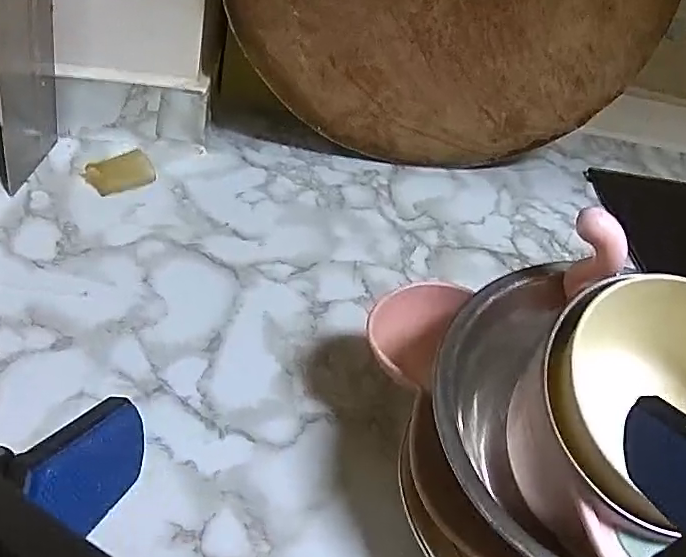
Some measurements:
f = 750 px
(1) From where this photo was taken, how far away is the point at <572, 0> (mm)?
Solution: I'd estimate 545 mm.
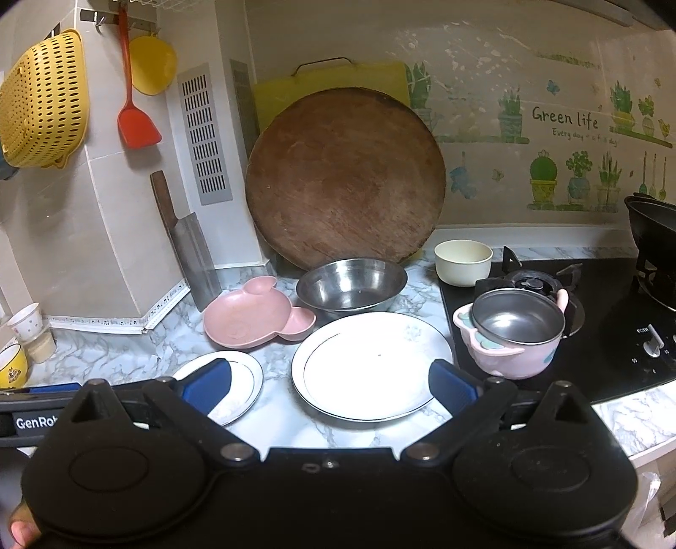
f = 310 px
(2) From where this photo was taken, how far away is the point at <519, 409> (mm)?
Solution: I'd estimate 75 mm.
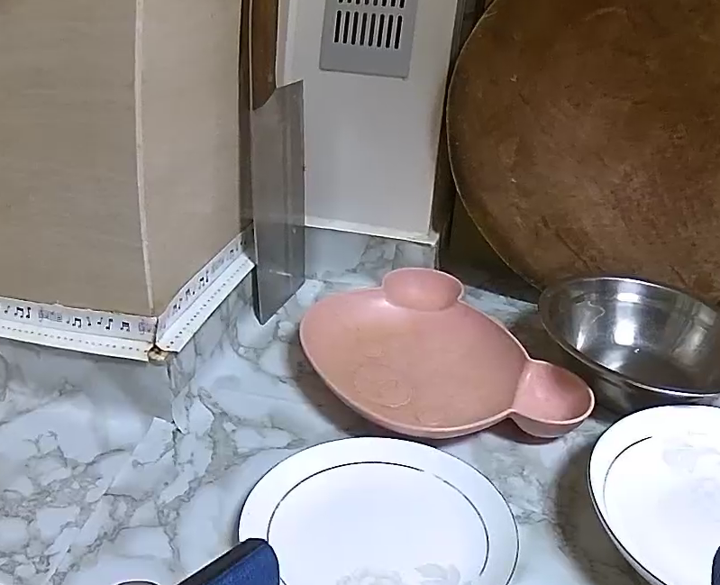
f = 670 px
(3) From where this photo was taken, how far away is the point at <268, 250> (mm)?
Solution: I'd estimate 566 mm.
